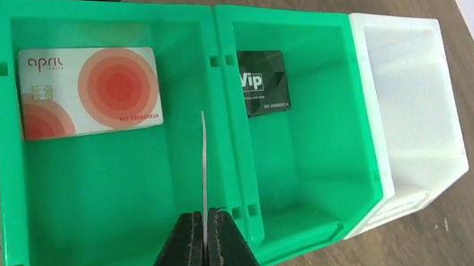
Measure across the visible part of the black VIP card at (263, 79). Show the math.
True size: about 5.3 cm
Opposite edges: (259, 52), (268, 112)
Size in the image = sqrt((268 - 259)^2 + (112 - 52)^2) = 61 px
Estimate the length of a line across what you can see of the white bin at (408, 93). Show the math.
True size: about 18.3 cm
Opposite edges: (407, 214), (410, 18)
Size in the image = sqrt((410 - 407)^2 + (214 - 18)^2) = 196 px
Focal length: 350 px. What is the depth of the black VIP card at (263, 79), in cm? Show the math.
Distance from the camera = focal length * true size / size in the image = 350 * 5.3 / 61 = 30.4 cm
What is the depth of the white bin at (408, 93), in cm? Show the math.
Distance from the camera = focal length * true size / size in the image = 350 * 18.3 / 196 = 32.7 cm
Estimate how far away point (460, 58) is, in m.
0.48
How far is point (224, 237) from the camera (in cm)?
7.5
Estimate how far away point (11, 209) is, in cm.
15.2
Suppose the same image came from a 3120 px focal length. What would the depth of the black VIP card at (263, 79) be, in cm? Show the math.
Distance from the camera = focal length * true size / size in the image = 3120 * 5.3 / 61 = 271.1 cm
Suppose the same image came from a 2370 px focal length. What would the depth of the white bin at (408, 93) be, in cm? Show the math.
Distance from the camera = focal length * true size / size in the image = 2370 * 18.3 / 196 = 221.3 cm
